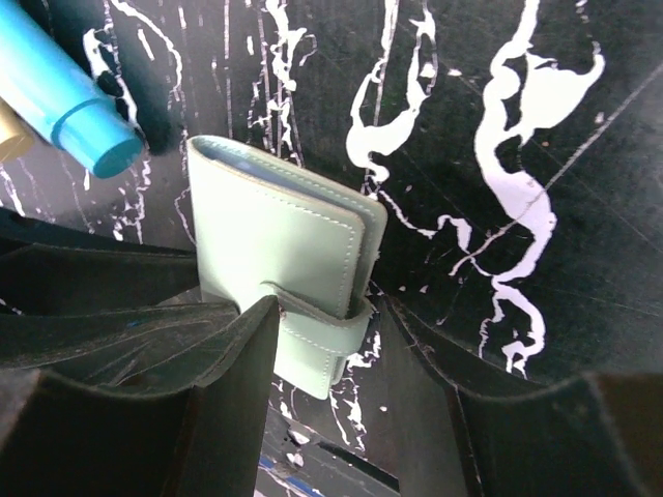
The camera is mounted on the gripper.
Still short of the blue cylinder after the jaws advance 0.1 meters straight ahead?
=> No.
Should the hand be moved left or right to match up with the blue cylinder?
=> left
Where does the card holder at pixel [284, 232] sit, left or right, with respect to the gripper?
=> left
How far does the camera sit from the card holder? Give it in m.
=> 0.14
